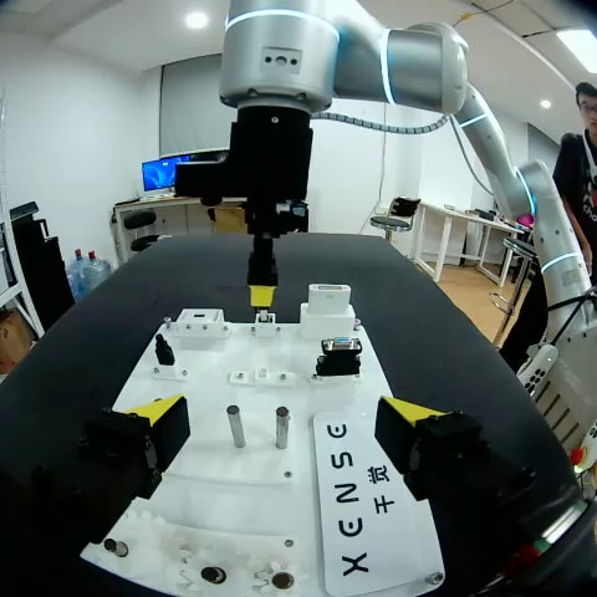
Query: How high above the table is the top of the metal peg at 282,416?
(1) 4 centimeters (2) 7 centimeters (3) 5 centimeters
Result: 3
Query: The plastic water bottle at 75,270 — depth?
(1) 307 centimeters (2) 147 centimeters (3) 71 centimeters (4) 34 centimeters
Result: 2
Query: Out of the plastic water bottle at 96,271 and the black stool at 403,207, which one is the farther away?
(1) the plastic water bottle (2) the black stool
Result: 2
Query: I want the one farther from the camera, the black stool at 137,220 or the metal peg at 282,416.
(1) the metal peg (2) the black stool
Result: 2
